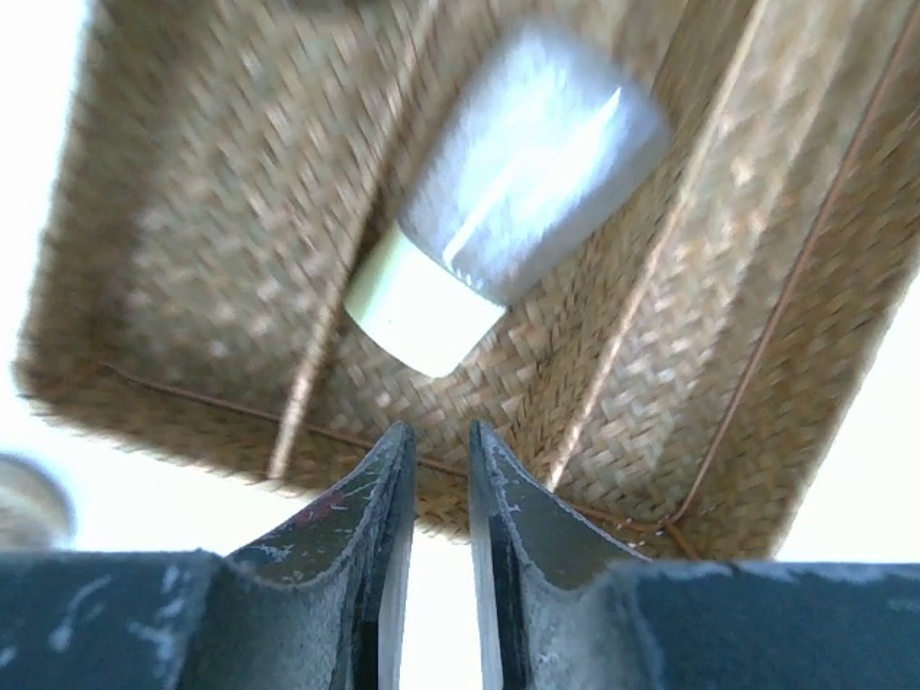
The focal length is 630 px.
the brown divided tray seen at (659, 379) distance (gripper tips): 14.3 centimeters.
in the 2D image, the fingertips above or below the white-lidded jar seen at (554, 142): Below.
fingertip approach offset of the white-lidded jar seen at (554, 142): 8.3 centimeters.
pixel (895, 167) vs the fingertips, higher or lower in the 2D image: Higher.
